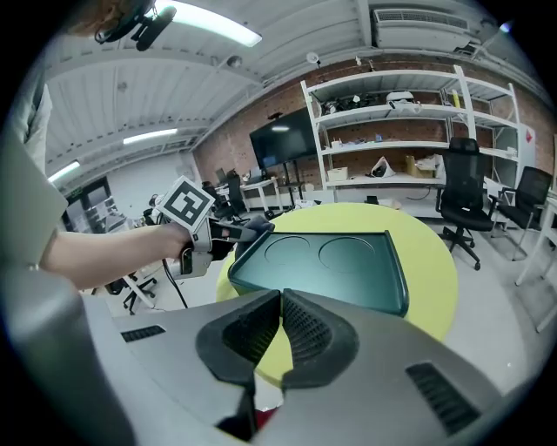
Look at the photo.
### What depth does the camera see the point at x=274, y=181 at in mm? Return JSON.
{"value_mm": 2693}

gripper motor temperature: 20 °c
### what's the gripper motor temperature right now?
the gripper motor is at 20 °c.

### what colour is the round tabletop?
the round tabletop is yellow-green.

### I need to know which of the point at x=165, y=226 and the point at x=200, y=140 is farther from the camera. Return JSON.
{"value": "point at x=200, y=140"}

### Estimate the camera's range to the box at x=326, y=261. (in mm) Return JSON.
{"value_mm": 189}

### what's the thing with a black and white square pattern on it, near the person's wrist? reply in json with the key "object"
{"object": "fiducial marker"}

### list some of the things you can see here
tray, round table, shelves, office chairs, screen, gripper, person's arm

### Could you check which is nearer to the camera, the point at x=206, y=281 or the point at x=285, y=322? Return JSON.
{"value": "point at x=285, y=322"}

